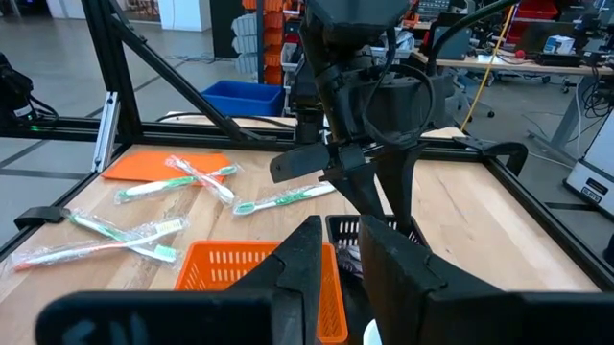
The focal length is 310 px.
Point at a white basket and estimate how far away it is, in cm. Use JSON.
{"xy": [244, 23], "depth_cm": 249.1}
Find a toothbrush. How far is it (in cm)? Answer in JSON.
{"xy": [246, 209], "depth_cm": 46.6}
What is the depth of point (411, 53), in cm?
200.9
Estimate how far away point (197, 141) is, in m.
0.62
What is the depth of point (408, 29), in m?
2.03
